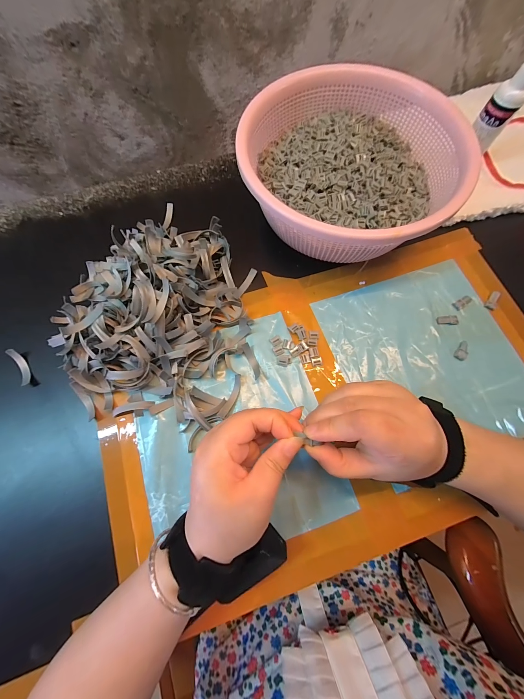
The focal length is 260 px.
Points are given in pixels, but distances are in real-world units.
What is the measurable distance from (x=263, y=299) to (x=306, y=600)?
38.8cm

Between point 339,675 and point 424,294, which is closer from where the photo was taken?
point 339,675

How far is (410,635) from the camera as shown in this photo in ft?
0.763

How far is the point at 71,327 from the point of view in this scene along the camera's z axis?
0.894 ft

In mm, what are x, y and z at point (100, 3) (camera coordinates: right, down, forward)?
(-163, -350, 262)

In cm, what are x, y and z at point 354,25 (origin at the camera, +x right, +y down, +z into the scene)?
(12.0, -42.0, 33.5)

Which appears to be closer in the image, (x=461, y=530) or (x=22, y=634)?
(x=22, y=634)

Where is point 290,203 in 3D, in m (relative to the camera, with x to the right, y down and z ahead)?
(0.035, -0.180, 0.320)

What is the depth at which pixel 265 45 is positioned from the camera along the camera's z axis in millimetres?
328

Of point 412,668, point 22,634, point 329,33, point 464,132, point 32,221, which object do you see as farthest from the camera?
point 32,221

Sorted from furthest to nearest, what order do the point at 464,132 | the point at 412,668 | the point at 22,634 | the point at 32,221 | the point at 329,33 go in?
the point at 32,221
the point at 329,33
the point at 464,132
the point at 22,634
the point at 412,668

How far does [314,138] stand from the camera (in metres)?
0.350

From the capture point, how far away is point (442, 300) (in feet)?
1.150

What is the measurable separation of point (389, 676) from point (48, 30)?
67.3 centimetres

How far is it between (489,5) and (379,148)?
244mm

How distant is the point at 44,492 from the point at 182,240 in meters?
0.329

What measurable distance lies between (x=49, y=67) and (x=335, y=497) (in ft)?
1.877

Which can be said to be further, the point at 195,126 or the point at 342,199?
the point at 195,126

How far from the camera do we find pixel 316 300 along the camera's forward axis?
35.4cm

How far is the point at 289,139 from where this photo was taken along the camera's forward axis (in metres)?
0.359

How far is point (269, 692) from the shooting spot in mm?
216

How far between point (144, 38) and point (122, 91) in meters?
0.062

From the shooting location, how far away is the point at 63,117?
0.329 m
